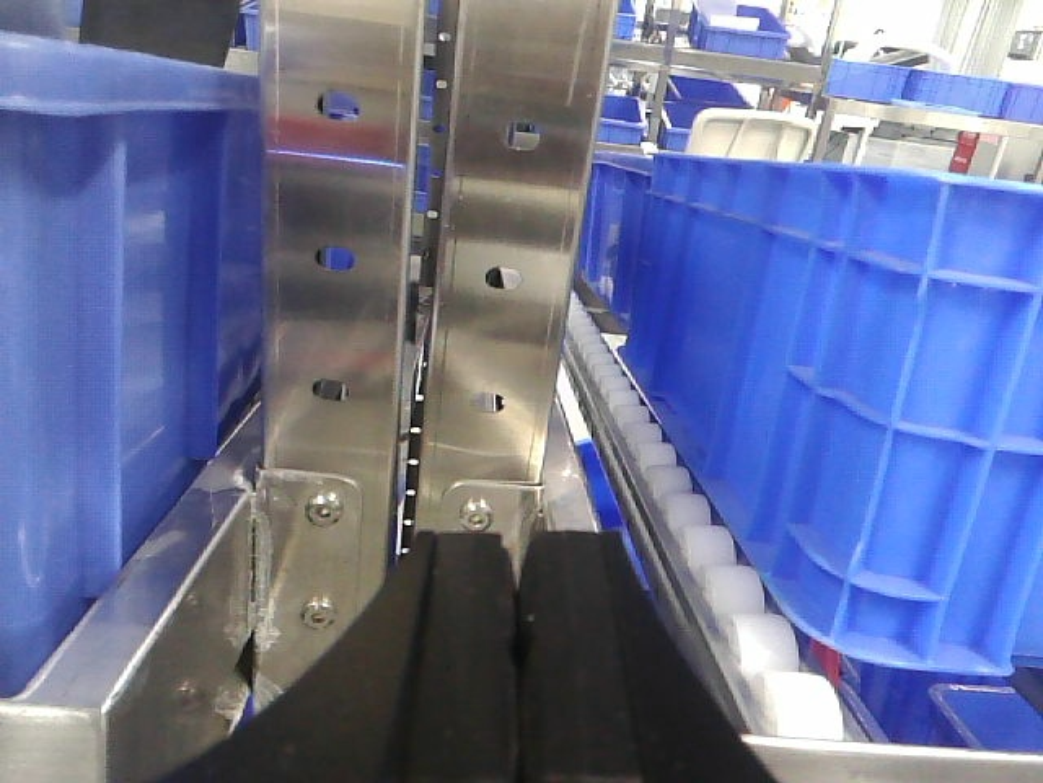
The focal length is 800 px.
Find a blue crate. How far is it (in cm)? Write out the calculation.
Pixel: (848, 376)
Edge pixels: (822, 640), (845, 166)
Apparent size = √((845 - 822)² + (640 - 166)²) = 475 px
Real size ≈ 16.7 cm
Distance = focal length · real size / apparent size = 800 · 16.7 / 475 = 28.1 cm
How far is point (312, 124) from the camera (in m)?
0.25
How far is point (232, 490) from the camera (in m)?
0.30
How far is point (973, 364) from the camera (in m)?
0.25
